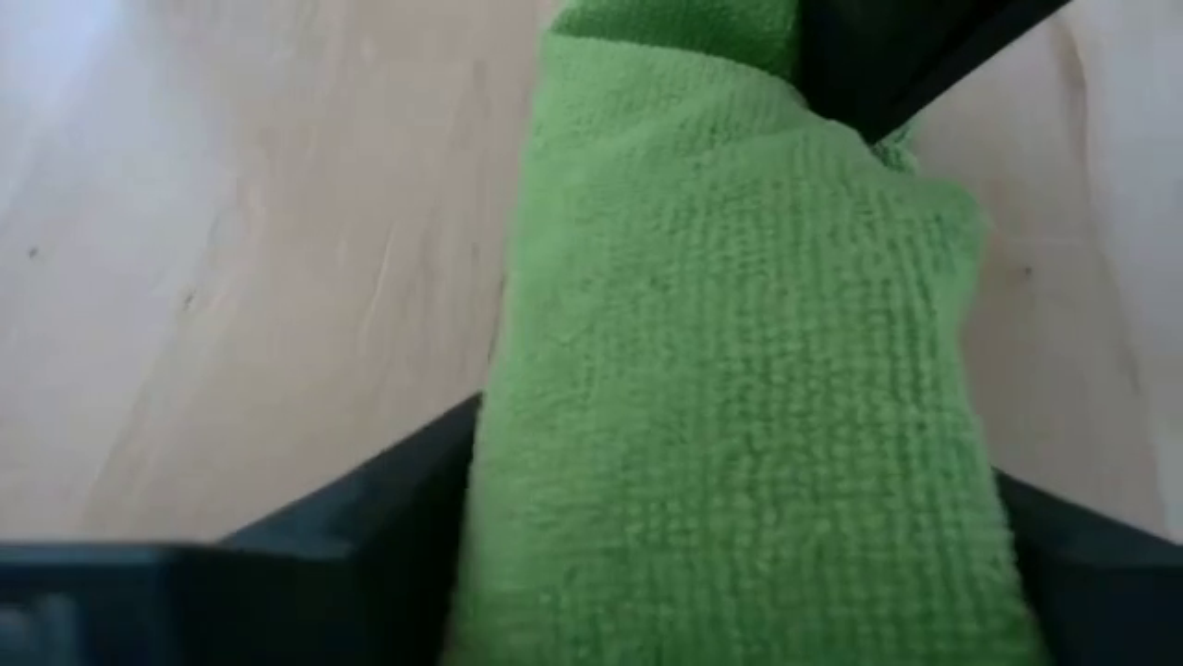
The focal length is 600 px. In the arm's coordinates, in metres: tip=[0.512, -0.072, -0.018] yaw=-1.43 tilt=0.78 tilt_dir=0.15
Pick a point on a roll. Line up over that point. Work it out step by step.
Roll: at (740, 370)
Spot straight below the gripper: (648, 436)
Gap right in the picture ≈ 0.009 m
Gap up in the picture ≈ -0.001 m
Picture right, in the arm's axes = (cos(yaw), sin(yaw)) = (cos(-1.43), sin(-1.43)) = (0.140, -0.990)
Picture up, in the arm's axes = (-sin(yaw), cos(yaw)) = (0.990, 0.140)
Move = gap right × picture right + gap up × picture up = 0.009 × (0.140, -0.990) + (-0.001) × (0.990, 0.140) = (0.000, -0.009) m
Goal = tip + move = (0.512, -0.072) + (0.000, -0.009) = (0.512, -0.081) m
Distance to move = √(0.000² + (-0.009)²) = 0.009 m
Lined up to begin with (within 0.02 m)? 0.009 < 0.02, so yes
